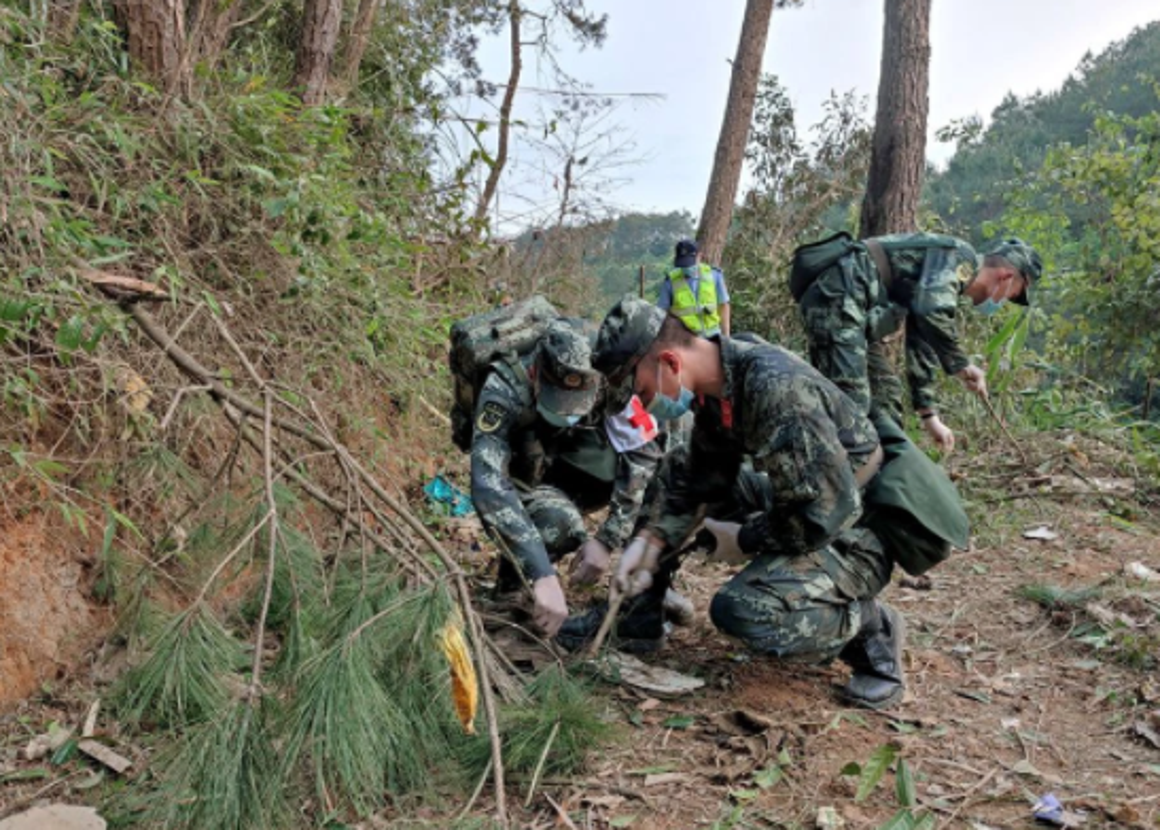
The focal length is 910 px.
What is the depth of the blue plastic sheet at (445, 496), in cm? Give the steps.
Opposite edges: (426, 482), (470, 514)
Physical span ≈ 27.5 cm
Apparent span = √((470 - 426)² + (514 - 482)²) = 54 px
Depth = focal length × physical span / apparent span = 910 × 27.5 / 54 = 463.4 cm
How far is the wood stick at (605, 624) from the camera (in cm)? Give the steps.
Opposite edges: (618, 590), (591, 658)
Physical span ≈ 22.5 cm
Apparent span = √((618 - 591)² + (658 - 590)²) = 73 px
Depth = focal length × physical span / apparent span = 910 × 22.5 / 73 = 280.5 cm
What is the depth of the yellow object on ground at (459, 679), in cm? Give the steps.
Opposite edges: (448, 617), (474, 732)
Physical span ≈ 25.8 cm
Apparent span = √((474 - 448)² + (732 - 617)²) = 118 px
Depth = focal length × physical span / apparent span = 910 × 25.8 / 118 = 199.0 cm
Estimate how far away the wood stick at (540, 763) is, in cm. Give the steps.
Opposite edges: (557, 721), (525, 806)
Physical span ≈ 21.9 cm
Apparent span = √((557 - 525)² + (806 - 721)²) = 91 px
Depth = focal length × physical span / apparent span = 910 × 21.9 / 91 = 219.0 cm
